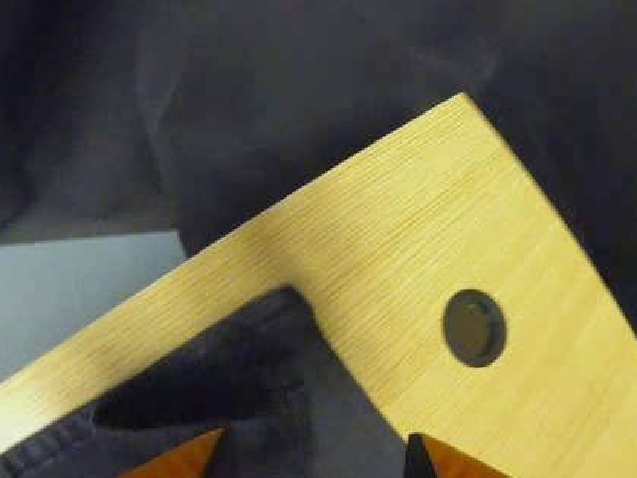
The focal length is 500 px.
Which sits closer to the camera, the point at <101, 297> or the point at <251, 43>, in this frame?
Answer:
the point at <251, 43>
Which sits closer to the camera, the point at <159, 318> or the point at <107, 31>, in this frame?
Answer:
the point at <159, 318>
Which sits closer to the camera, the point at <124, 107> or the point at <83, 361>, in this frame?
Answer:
the point at <83, 361>
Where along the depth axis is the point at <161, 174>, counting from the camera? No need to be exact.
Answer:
approximately 73 centimetres
